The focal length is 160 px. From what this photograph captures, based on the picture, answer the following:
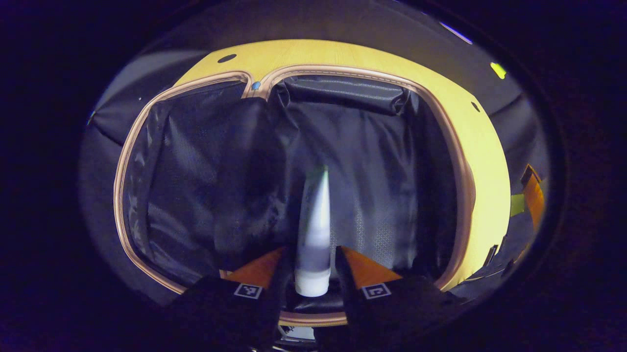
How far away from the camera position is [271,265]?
0.097m

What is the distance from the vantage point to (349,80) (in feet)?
0.505

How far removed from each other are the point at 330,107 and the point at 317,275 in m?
0.219

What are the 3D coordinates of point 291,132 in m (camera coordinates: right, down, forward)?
(-0.026, -0.064, 0.183)

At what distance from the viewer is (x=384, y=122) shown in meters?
0.191

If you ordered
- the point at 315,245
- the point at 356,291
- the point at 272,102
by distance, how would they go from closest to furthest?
the point at 356,291
the point at 315,245
the point at 272,102

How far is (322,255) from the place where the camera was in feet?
0.363

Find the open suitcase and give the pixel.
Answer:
[463,171]

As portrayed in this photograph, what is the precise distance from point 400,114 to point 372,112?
0.047 metres

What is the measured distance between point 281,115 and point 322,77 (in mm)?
76

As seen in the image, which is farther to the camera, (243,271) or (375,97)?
(375,97)

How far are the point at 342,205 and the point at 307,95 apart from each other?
0.159 meters

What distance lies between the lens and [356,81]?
0.154 m

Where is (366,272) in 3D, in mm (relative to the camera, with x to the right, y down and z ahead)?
(37, 73, 86)

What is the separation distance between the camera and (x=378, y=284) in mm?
65

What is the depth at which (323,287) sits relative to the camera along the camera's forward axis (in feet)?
0.349

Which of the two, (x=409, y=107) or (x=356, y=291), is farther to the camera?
(x=409, y=107)

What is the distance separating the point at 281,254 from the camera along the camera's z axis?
117 mm
